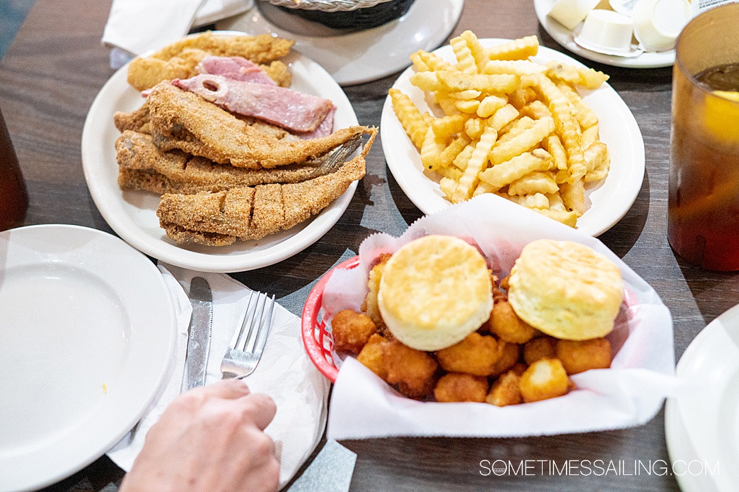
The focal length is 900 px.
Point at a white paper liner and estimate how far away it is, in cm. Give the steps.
Pixel: (482, 419)
Opposite edges: (329, 316), (672, 349)
Span in pixels = √((672 − 329)² + (349 − 316)²) = 345 px
True span ≈ 22.2 cm
Distance from the camera = focal length × true span / span in pixels = 900 × 22.2 / 345 = 57.9 cm
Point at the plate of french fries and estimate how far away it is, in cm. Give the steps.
Pixel: (514, 133)
Opposite edges: (385, 102), (642, 164)
Span in pixels = √((642 − 385)² + (164 − 102)²) = 264 px
True span ≈ 21.9 cm
Distance from the camera = focal length × true span / span in pixels = 900 × 21.9 / 264 = 74.7 cm
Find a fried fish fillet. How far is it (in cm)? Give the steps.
Pixel: (195, 170)
Opposite edges: (118, 164), (334, 170)
Span in pixels = √((334 − 118)² + (170 − 164)²) = 216 px
True span ≈ 18.4 cm
Distance from the camera = focal length × true span / span in pixels = 900 × 18.4 / 216 = 76.7 cm
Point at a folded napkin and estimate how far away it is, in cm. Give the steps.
Pixel: (267, 374)
Opposite edges: (159, 268), (323, 428)
Span in pixels = √((323 − 159)² + (428 − 268)²) = 229 px
True span ≈ 17.0 cm
Distance from the camera = focal length × true span / span in pixels = 900 × 17.0 / 229 = 66.8 cm
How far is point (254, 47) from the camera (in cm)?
86.2
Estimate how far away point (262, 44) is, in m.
0.864
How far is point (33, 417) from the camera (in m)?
0.658
